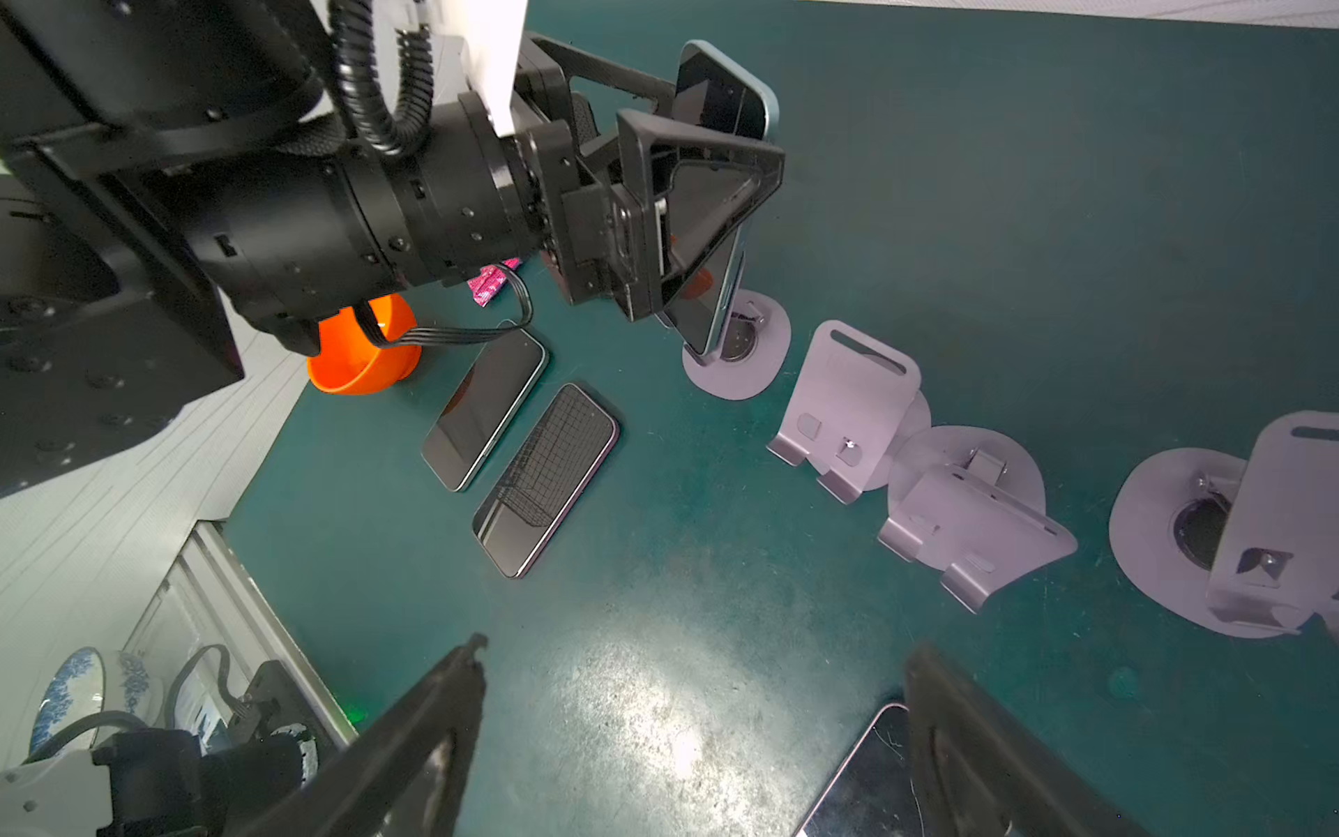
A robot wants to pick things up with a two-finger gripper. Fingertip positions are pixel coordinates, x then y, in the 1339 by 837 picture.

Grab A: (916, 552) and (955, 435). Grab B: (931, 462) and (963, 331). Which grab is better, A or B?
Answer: A

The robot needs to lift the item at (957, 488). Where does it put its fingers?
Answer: [[894, 490], [1080, 567]]

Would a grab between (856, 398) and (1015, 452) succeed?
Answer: No

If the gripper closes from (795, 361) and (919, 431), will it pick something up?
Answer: Yes

